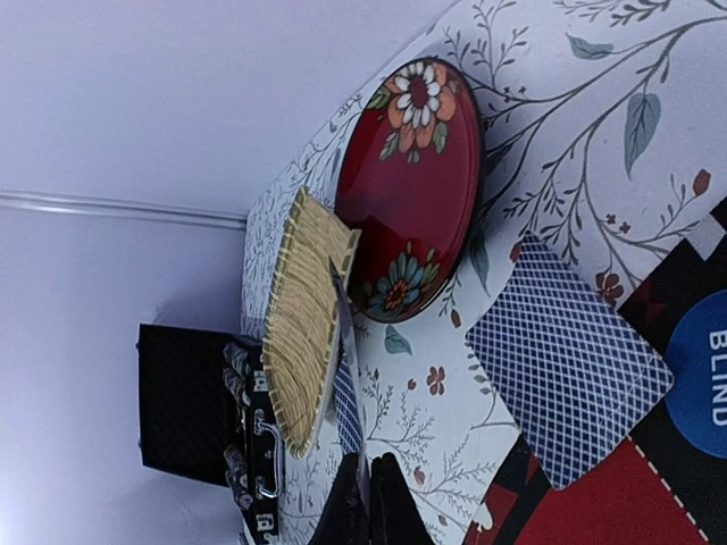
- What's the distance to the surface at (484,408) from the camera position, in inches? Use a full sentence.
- In this image, the depth of the surface at (484,408) is roughly 6.5 in.
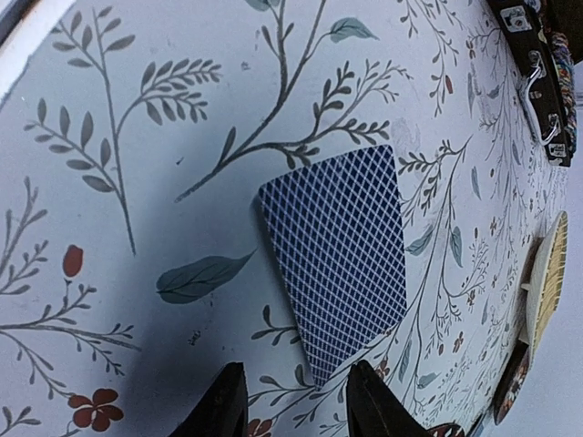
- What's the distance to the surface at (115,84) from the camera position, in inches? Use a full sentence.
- In this image, the depth of the surface at (115,84) is roughly 2.6 in.
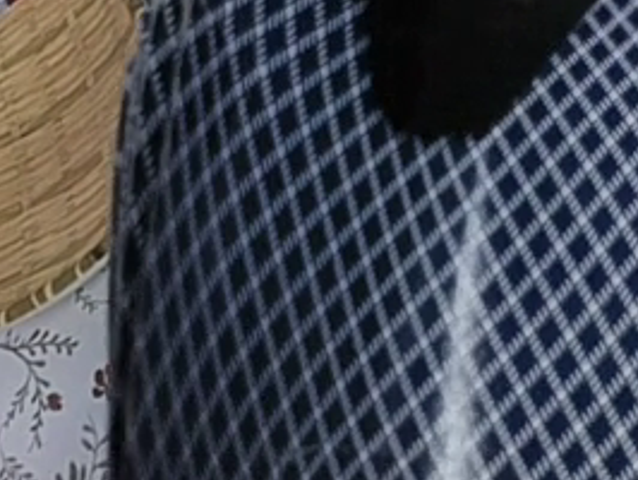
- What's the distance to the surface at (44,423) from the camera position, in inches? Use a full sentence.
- In this image, the depth of the surface at (44,423) is roughly 13.8 in.
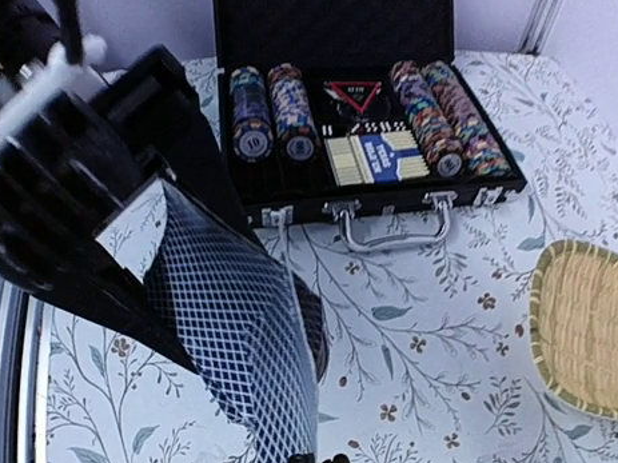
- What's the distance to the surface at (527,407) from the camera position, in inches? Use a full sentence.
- In this image, the depth of the surface at (527,407) is roughly 12.6 in.
